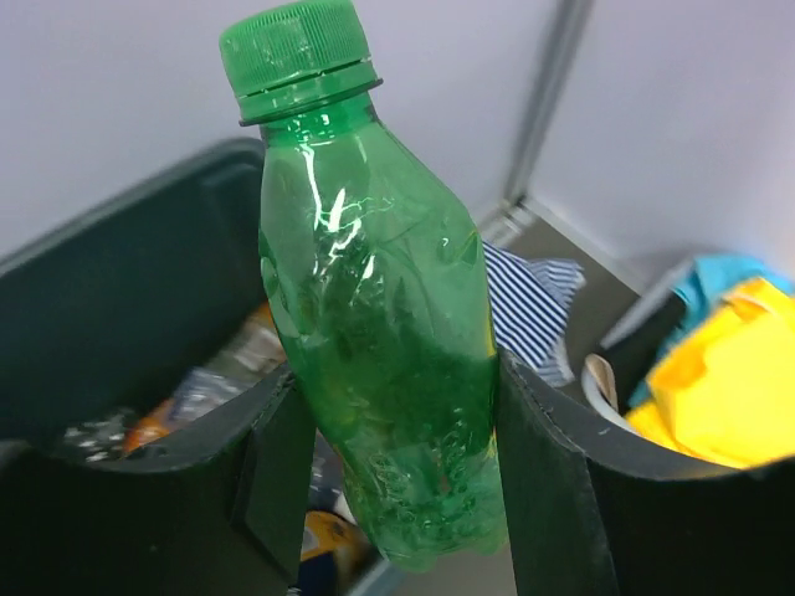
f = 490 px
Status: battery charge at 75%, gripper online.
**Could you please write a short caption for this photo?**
A gripper holds up a capped green bottle, with a dark bin of assorted items and some cloths behind it.

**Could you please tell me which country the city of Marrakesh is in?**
Marrakesh is in Morocco.

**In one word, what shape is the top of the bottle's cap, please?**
Round

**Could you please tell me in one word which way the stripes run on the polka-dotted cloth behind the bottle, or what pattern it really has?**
Striped

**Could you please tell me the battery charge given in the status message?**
The battery charge is 75%.

**Check whether the green plastic bottle @ (373, 323) sits less than 0.03 m away from the jaw tips.**
Nope.

**How far ahead of your fingertips is the bin @ (137, 248), counting only the way the gripper faces?**
0.150 m.

